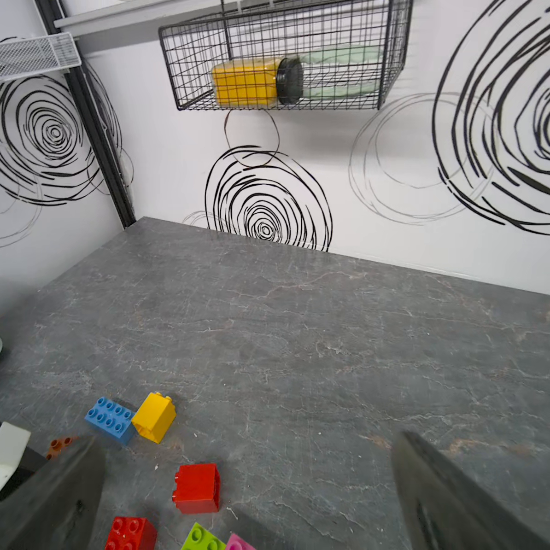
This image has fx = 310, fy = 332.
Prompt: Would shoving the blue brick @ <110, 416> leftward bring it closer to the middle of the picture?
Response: no

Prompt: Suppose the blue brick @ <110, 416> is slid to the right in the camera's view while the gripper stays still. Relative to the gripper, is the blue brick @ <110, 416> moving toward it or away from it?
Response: toward it

